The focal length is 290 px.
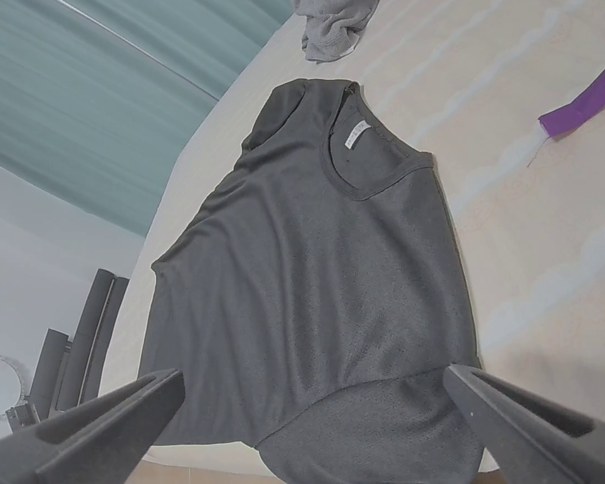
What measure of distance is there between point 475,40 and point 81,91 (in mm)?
2214

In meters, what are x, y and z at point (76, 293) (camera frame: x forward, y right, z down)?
(2.027, -1.909, 0.446)

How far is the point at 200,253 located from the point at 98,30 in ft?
5.768

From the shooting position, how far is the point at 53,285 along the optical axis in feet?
6.287

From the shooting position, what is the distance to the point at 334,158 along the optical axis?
28.6 cm

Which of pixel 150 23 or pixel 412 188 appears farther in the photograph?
pixel 150 23

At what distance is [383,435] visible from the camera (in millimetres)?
137

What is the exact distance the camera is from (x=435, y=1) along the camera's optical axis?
26.6 centimetres

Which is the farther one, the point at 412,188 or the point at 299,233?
the point at 299,233

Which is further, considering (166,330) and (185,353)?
(166,330)

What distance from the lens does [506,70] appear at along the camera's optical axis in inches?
6.43

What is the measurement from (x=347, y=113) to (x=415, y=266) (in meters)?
0.210

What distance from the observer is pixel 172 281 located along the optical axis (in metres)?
0.527

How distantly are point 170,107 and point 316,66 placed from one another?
1.603 metres

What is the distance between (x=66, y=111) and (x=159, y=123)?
718mm

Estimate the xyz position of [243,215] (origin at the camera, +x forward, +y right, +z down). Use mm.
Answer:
(391, -81, -37)

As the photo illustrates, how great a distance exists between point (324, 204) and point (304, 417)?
179 millimetres

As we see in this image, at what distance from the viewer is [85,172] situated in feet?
6.490

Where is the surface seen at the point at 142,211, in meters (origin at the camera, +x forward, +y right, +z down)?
(2.408, -1.463, -0.270)

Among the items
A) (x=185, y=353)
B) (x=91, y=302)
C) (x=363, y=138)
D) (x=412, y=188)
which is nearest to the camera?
(x=412, y=188)

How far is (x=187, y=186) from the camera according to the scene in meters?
0.881

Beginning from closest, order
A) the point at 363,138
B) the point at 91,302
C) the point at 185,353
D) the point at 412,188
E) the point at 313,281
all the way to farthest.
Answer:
the point at 412,188 → the point at 313,281 → the point at 363,138 → the point at 185,353 → the point at 91,302

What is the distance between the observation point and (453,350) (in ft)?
0.424
